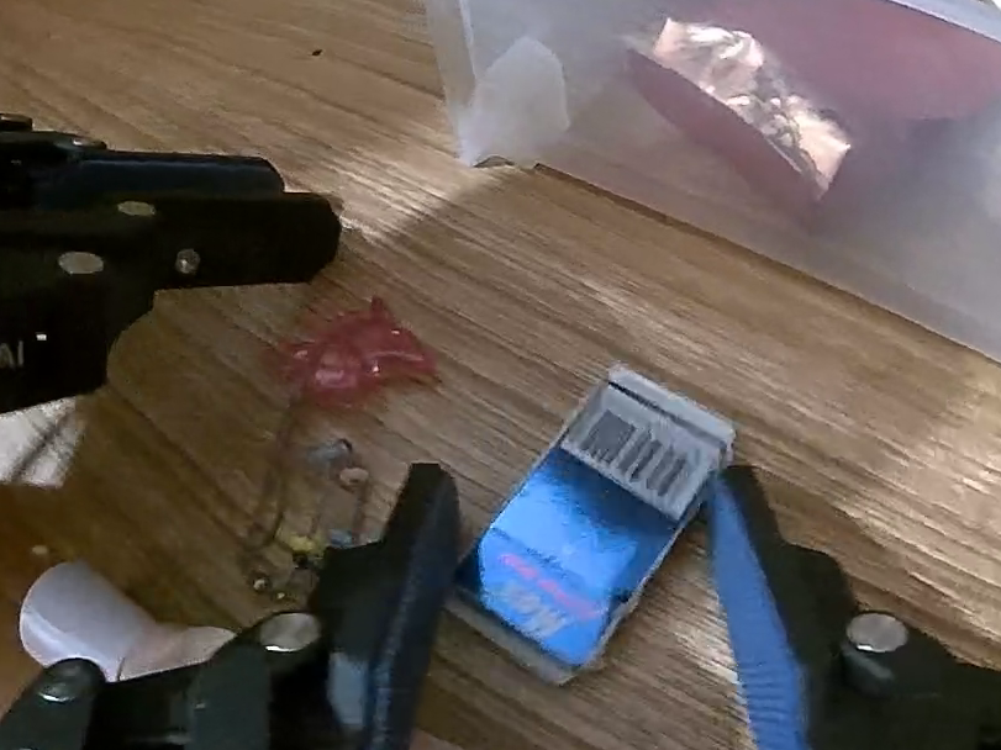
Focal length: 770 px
(1) Determine whether the small blue box is wider than 4 centimeters. (yes/no)
Solution: No
(2) How far away from the viewer does the small blue box sit in centimetres? Number only.
Solution: 12.0
